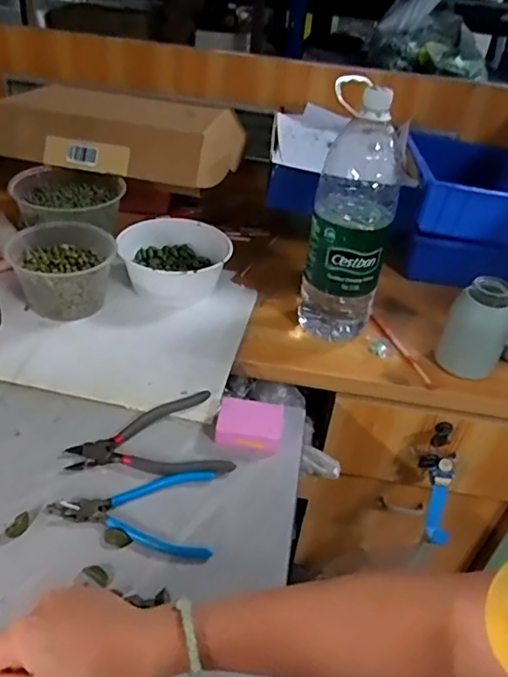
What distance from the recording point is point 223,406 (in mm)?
631

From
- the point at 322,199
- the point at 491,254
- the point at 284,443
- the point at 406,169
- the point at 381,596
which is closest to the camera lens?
the point at 381,596

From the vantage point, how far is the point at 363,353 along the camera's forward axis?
764mm

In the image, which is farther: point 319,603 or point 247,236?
point 247,236

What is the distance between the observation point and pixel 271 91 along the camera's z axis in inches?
43.79

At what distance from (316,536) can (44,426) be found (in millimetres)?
571

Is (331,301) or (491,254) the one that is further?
(491,254)

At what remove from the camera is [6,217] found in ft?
3.069

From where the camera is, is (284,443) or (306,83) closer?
(284,443)

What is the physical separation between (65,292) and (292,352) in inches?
12.50

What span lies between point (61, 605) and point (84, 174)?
71.3cm

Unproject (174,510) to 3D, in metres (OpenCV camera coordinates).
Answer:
(-0.080, 0.174, 0.548)

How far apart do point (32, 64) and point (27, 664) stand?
1178 mm

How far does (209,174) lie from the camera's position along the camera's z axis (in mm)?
904

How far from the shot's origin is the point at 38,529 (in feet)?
1.704

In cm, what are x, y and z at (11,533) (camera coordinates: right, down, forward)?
(-22.6, 18.2, 50.7)

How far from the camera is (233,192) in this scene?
1113mm

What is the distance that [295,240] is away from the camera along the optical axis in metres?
1.010

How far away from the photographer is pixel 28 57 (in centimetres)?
114.4

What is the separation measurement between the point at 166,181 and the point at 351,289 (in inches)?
15.42

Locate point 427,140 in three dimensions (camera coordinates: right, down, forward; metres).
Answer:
(0.333, -0.382, 1.045)

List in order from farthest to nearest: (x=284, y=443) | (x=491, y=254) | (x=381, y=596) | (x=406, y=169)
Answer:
(x=406, y=169), (x=491, y=254), (x=284, y=443), (x=381, y=596)

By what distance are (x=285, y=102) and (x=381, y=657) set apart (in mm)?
1044
